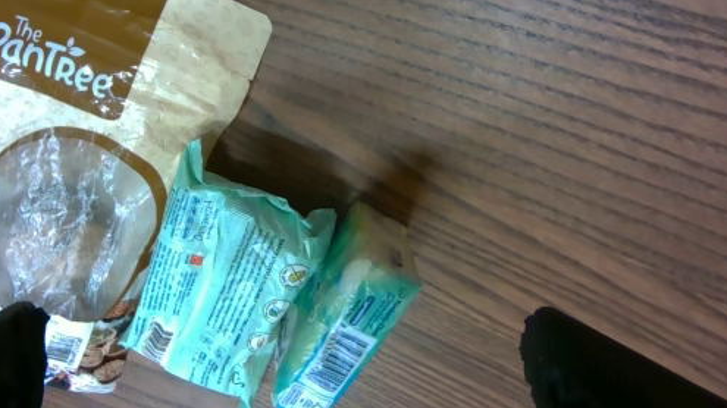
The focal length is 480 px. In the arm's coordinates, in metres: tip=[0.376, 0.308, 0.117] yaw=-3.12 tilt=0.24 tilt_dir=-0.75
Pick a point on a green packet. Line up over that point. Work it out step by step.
Green packet: pixel (240, 251)
Going straight down, the gripper lands at: (345, 164)
Gap right in the image ≈ -0.041 m
Gap up in the image ≈ -0.033 m
Image right, in the arm's axes = (cos(yaw), sin(yaw)) = (cos(-3.12), sin(-3.12)) = (-1.000, -0.022)
Image up, in the arm's axes = (-sin(yaw), cos(yaw)) = (0.022, -1.000)
Move = gap right × image right + gap up × image up = -0.041 × (-1.000, -0.022) + (-0.033) × (0.022, -1.000) = (0.040, 0.034) m
Target = tip + move = (0.376, 0.308) + (0.040, 0.034) = (0.416, 0.342) m
Distance to move = √(0.040² + 0.034²) = 0.052 m
Lined up before the move (within 0.02 m)? 0.052 ≥ 0.02, so no
